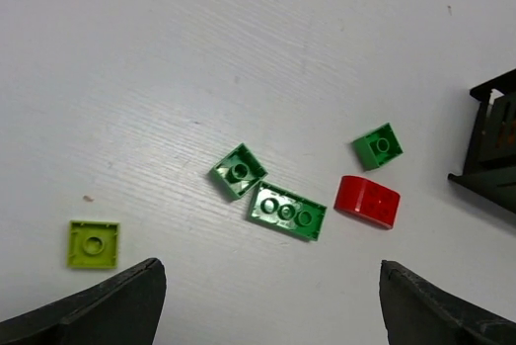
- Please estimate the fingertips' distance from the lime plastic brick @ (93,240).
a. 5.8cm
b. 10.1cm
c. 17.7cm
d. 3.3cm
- c.
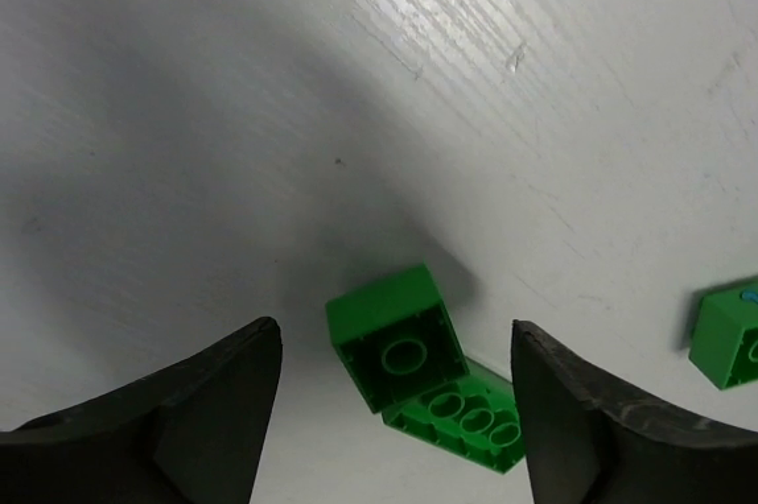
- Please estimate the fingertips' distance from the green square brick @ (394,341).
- 0.8cm
